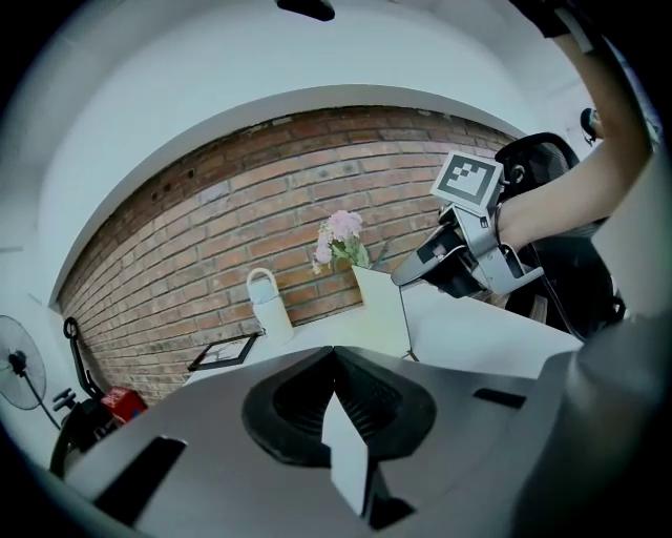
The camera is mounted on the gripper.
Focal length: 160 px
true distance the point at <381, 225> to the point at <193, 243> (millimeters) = 636
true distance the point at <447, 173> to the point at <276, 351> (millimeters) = 494
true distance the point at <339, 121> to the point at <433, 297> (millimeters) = 665
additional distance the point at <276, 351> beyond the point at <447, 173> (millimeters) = 242
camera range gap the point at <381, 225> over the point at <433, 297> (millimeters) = 91
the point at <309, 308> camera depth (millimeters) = 505
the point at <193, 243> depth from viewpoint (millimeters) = 426
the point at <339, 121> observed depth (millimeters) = 441
